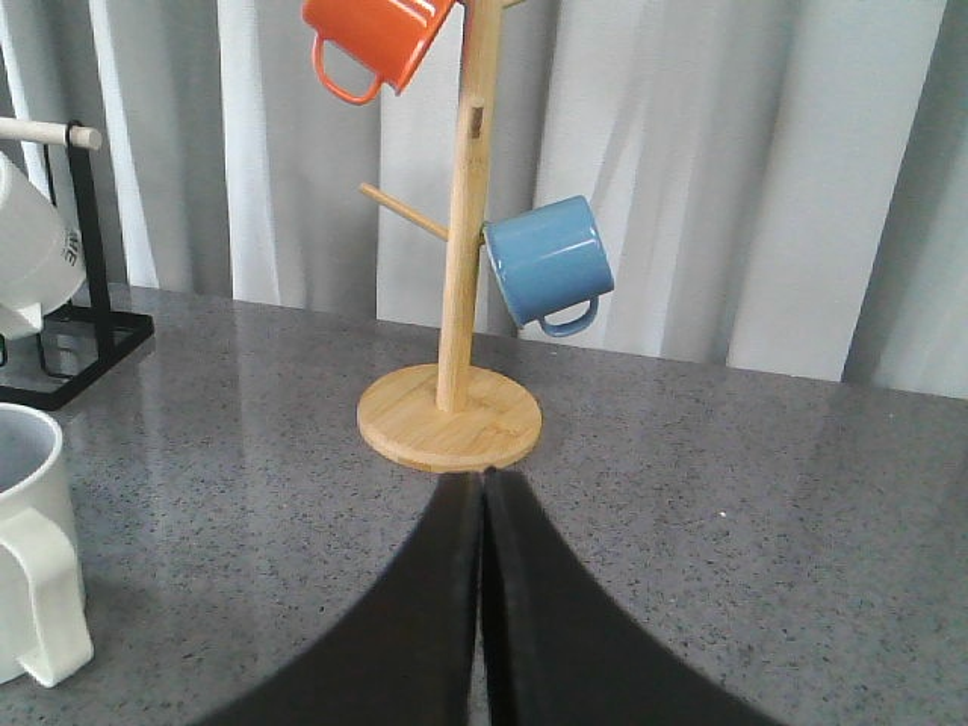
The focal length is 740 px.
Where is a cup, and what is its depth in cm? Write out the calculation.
Position in the image: (46, 642)
Endpoints: (46, 415), (46, 685)
Size in pixels = 685 - 415 = 270 px
True size: about 11.3 cm
Depth = focal length * true size / size in pixels = 740 * 11.3 / 270 = 31.0 cm
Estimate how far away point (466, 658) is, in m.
0.07
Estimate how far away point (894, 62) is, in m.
0.52
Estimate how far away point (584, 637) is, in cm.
7.0
